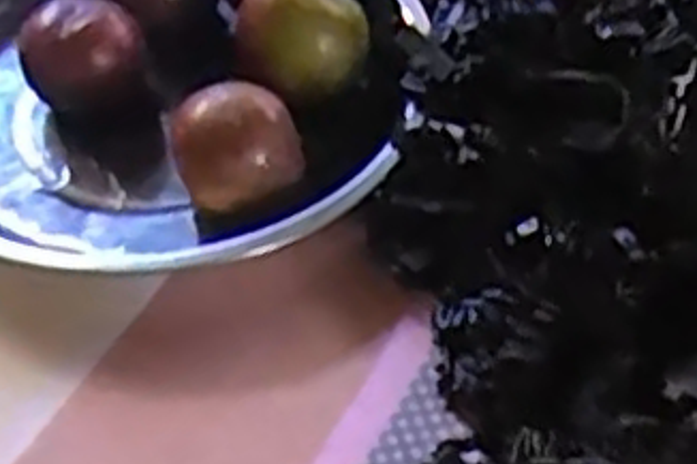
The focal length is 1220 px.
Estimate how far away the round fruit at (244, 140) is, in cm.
39.2
